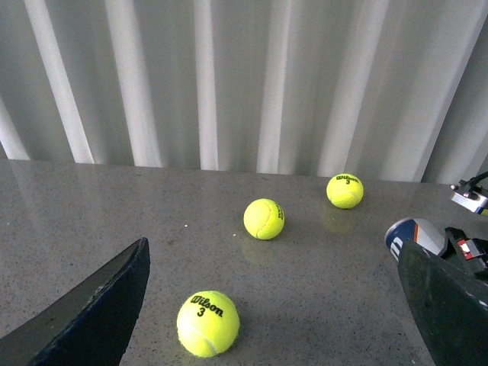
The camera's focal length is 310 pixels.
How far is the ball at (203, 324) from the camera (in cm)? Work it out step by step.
True size ~ 6.7 cm
Edges: (177, 324), (239, 324)
Size in the image = 239 - 177 = 62 px
Distance = focal length * true size / size in the image = 310 * 6.7 / 62 = 33.5 cm
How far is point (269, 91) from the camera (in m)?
0.615
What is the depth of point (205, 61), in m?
0.575
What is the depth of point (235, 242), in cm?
50.5
